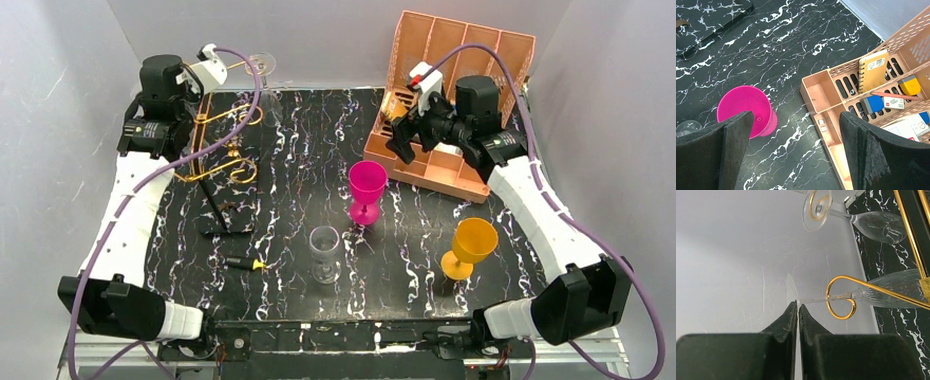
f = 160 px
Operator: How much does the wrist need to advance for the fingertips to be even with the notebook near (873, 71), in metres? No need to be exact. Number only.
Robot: 0.21
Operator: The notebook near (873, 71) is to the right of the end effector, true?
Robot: yes
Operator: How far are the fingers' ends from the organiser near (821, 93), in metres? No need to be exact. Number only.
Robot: 0.28
